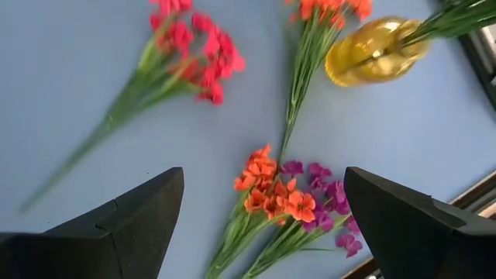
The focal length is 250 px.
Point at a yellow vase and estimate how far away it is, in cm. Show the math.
Location: (373, 50)
Edges: (363, 25), (390, 80)
Apparent size = √((390 - 363)² + (80 - 25)²) = 61 px
Real size ≈ 6.4 cm
Depth = focal length × real size / apparent size = 250 × 6.4 / 61 = 26.2 cm
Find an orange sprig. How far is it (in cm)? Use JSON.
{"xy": [273, 195], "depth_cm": 31.9}
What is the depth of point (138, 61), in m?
0.32
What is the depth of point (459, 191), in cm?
37.1
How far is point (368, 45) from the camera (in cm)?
25.1
